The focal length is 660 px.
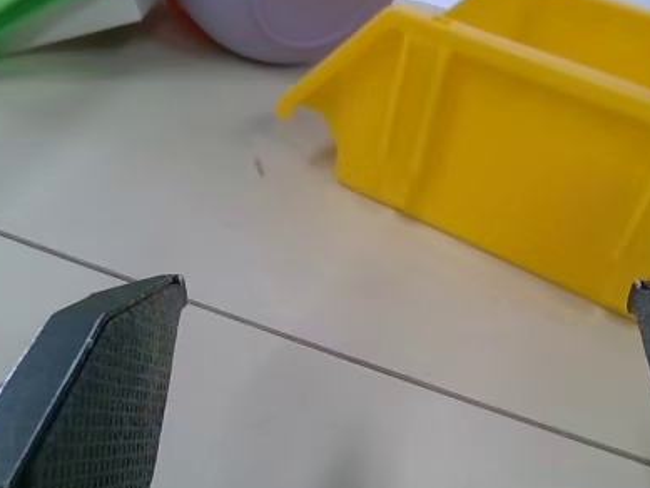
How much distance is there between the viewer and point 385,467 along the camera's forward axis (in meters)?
0.172

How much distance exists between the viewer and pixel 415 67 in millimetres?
242

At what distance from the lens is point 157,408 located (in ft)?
0.291

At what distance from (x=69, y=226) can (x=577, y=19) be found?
0.242 m

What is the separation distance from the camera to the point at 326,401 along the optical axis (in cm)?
18.7

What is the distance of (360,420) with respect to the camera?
184 mm

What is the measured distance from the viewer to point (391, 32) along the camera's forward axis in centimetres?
24.0

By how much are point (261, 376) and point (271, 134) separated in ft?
0.527

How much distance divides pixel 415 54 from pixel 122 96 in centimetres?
16.2

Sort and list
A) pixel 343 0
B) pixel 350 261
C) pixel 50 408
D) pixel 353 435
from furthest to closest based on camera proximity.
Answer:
1. pixel 343 0
2. pixel 350 261
3. pixel 353 435
4. pixel 50 408

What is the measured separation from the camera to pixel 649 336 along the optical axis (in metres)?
0.096

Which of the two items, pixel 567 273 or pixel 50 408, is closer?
pixel 50 408

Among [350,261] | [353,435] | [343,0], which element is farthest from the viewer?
[343,0]

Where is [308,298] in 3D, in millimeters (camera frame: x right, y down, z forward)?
(-6, 19, 226)

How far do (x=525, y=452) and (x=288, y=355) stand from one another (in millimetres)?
75

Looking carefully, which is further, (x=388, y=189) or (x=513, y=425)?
(x=388, y=189)

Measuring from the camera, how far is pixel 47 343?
71 millimetres

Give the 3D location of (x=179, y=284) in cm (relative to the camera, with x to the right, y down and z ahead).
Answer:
(-2.2, 0.6, 9.9)

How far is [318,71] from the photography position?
10.19 inches

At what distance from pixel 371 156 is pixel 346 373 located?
0.104m

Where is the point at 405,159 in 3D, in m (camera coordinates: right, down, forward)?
(0.032, -0.033, 0.264)

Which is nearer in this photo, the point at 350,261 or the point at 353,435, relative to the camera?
the point at 353,435

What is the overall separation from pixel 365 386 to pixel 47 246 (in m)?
0.118
